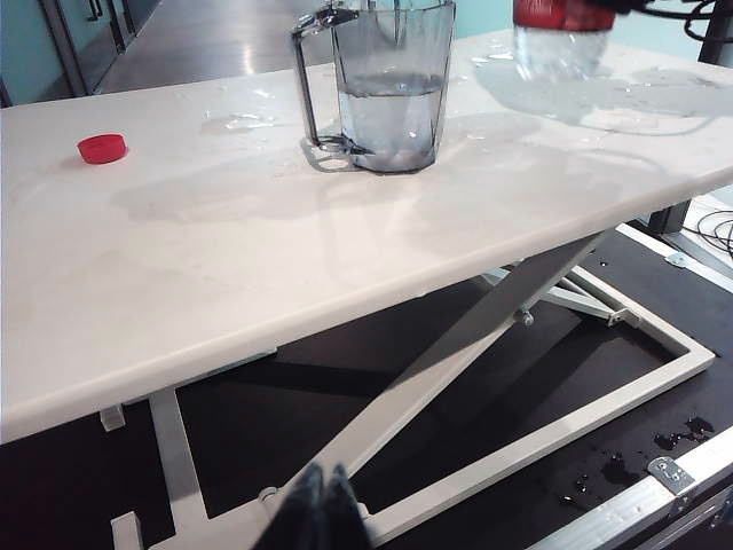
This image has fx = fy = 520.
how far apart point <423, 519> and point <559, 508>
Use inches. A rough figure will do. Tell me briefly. Roughly 5 in.
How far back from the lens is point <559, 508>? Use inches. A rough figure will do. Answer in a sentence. That's 20 in.
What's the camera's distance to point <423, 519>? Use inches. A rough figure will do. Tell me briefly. 19 in, roughly.
